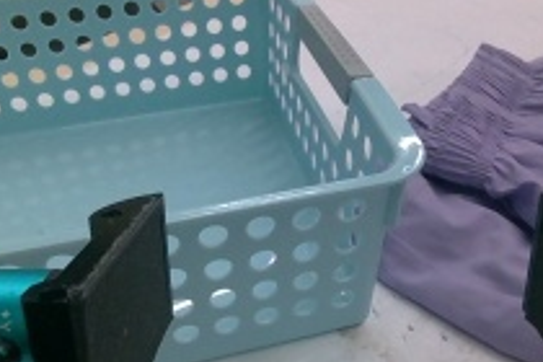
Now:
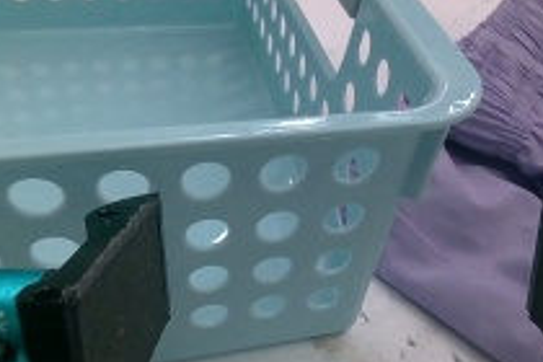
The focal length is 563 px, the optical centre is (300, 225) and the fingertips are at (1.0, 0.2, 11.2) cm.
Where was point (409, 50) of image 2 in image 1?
[381, 131]
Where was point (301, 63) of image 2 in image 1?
[314, 132]
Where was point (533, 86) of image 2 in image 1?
[499, 127]
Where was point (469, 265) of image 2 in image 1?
[450, 269]
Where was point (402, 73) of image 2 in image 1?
[378, 146]
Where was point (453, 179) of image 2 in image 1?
[434, 206]
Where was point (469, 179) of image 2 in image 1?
[447, 205]
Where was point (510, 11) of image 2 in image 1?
[477, 68]
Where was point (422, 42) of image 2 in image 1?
[388, 125]
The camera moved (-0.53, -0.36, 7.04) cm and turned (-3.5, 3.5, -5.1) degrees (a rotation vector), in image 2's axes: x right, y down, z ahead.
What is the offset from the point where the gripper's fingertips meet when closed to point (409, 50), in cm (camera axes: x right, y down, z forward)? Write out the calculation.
In image 1: (381, 131)
Lens distortion: small
With the camera's turn undone = (381, 131) rotated by (3.5, -3.5, 5.1) degrees = (357, 102)
Disparity in x = 357 - 409 = -52 px
Pixels from centre = 357 - 300 = 57 px
Depth = (focal length * move right - pixels from centre * move ahead) / disparity = (563 * (-0.53) - 57 * 7.04) / (-52) = (-298.39 - 401.28) / (-52) = -699.67 / (-52) = 13.5 cm
Right of the camera = (x - centre x) * depth / focal length = (409 - 300) * 13.5 / 563 = 2.6 cm
Down from the camera = (y - centre y) * depth / focal length = (50 - 225) * 13.5 / 563 = -4.2 cm
From the fingertips = (right, down, depth) - fingertips = (2.6, -4.2, 13.5) - (1.0, 0.2, 11.2) = (1.6, -4.4, 2.3) cm
Between the fingers? no
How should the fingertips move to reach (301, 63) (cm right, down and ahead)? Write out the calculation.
In image 1: (314, 132)
Lens distortion: small
With the camera's turn undone = (314, 132) rotated by (3.5, -3.5, 5.1) degrees = (289, 96)
Disparity in y = 96 - 63 = 33 px
Pixels from centre = 96 - 225 = -129 px
Depth = (focal length * move down - pixels from centre * move ahead) / disparity = (563 * (-0.36) - (-129) * 7.04) / 33 = (-202.68 - (-908.16)) / 33 = 705.48 / 33 = 21.4 cm
Right of the camera = (x - centre x) * depth / focal length = (301 - 300) * 21.4 / 563 = 0.0 cm
Down from the camera = (y - centre y) * depth / focal length = (63 - 225) * 21.4 / 563 = -6.2 cm
From the fingertips = (right, down, depth) - fingertips = (0.0, -6.2, 21.4) - (1.0, 0.2, 11.2) = (-1.0, -6.4, 10.2) cm
Between the fingers? no
